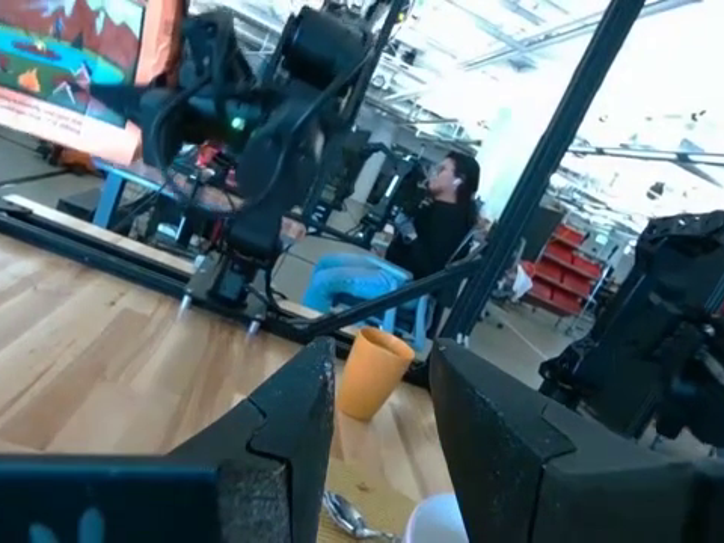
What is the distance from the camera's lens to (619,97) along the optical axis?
16.048ft

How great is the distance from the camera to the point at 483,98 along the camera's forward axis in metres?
5.209

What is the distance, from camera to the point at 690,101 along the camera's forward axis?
4.563 meters

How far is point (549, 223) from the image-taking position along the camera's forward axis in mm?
5198

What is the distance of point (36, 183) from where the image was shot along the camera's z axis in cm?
361.8

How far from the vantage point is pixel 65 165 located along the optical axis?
4247 mm

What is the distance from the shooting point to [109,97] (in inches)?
17.09

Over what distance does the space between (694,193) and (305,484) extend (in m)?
6.003

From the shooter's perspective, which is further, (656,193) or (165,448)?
(656,193)

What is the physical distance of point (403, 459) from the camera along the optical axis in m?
0.584

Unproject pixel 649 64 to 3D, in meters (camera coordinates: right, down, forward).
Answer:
(2.475, -1.790, 4.275)

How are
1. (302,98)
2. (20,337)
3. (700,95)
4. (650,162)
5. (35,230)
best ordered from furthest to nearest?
1. (650,162)
2. (700,95)
3. (35,230)
4. (20,337)
5. (302,98)

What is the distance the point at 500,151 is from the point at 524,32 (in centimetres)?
114.2

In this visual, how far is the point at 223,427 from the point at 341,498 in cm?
41.9

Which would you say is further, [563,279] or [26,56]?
[563,279]

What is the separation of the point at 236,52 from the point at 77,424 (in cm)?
34.6

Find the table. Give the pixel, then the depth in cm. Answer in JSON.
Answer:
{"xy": [86, 332], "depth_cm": 53.4}

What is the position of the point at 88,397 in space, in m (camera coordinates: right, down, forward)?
(-0.252, 0.116, 0.438)
